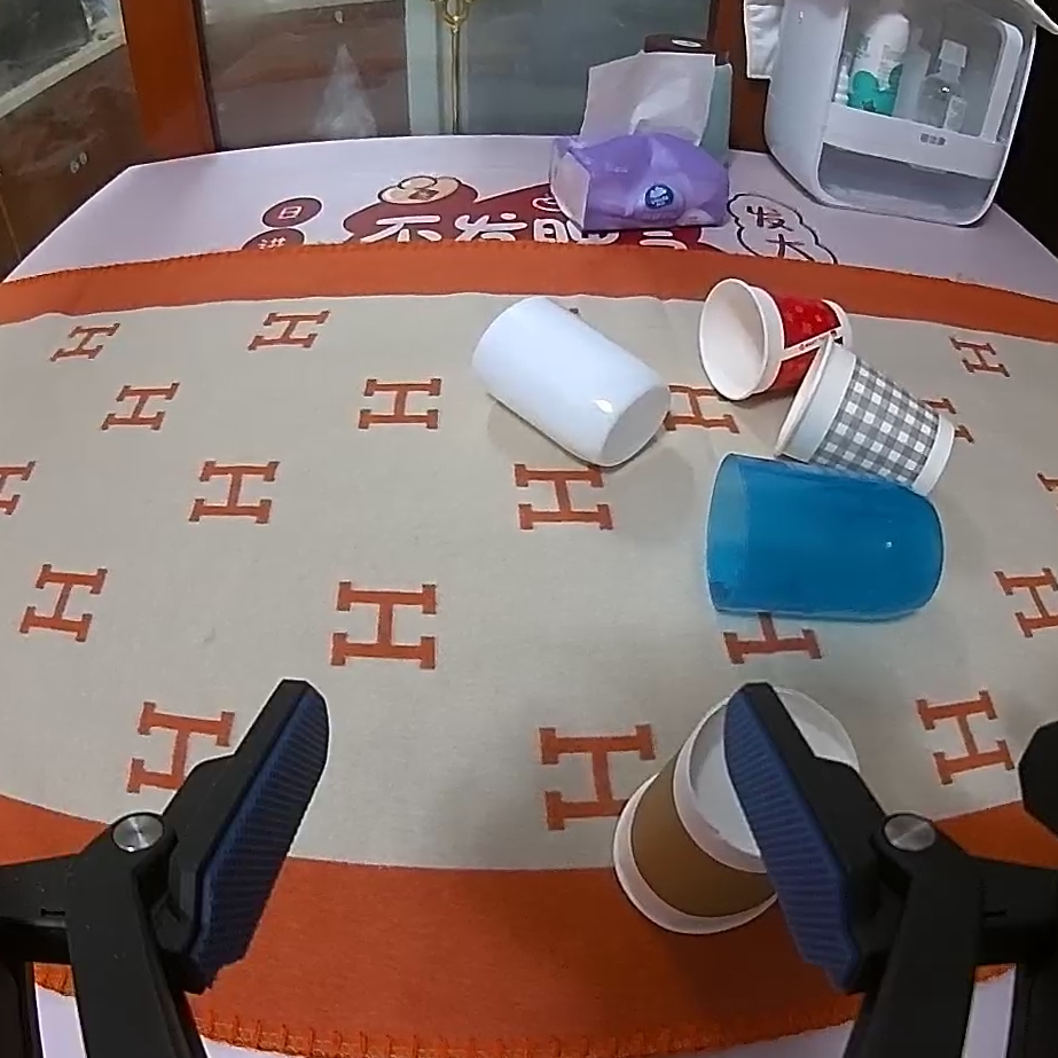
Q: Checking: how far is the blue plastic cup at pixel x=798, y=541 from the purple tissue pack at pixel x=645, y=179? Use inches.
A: around 15.6 in
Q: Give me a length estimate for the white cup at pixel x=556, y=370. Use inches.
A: around 4.2 in
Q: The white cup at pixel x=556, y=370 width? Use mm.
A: around 60 mm
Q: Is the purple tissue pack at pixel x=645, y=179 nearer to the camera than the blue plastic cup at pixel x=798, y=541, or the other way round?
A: the blue plastic cup
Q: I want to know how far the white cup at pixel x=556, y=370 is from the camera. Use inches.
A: around 14.2 in
